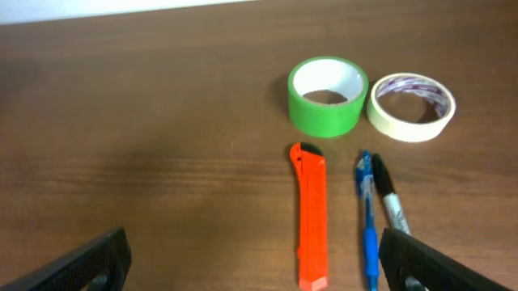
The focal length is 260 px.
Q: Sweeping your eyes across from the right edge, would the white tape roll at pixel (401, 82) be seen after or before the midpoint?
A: before
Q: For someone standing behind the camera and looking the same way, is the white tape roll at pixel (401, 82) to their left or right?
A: right
